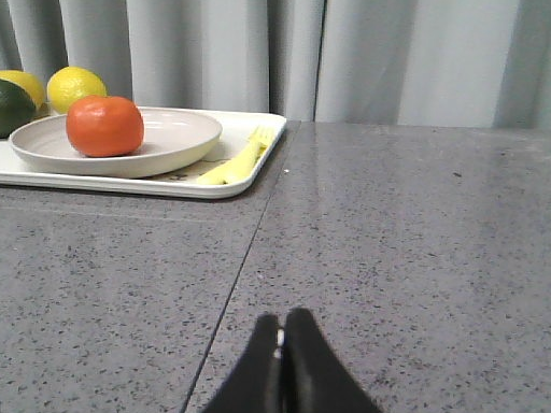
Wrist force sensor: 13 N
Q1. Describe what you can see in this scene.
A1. A speckled grey surface takes up most of the view, with a pale ridged backdrop behind it. At the far left is a white tray holding a pale plate with a round orange-red fruit or vegetable and a yellow fork-like utensil beside it, with yellow and dark green produce behind. The dark tip of what looks like the gripper shows at the bottom edge.

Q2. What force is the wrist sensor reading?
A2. The wrist force sensor reads 13 N.

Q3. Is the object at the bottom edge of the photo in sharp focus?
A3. No, the dark object at the bottom edge looks blurry.

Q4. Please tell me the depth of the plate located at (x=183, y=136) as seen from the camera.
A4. Roughly 59.9 cm.

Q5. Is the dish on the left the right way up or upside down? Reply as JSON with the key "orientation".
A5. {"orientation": "right way up"}

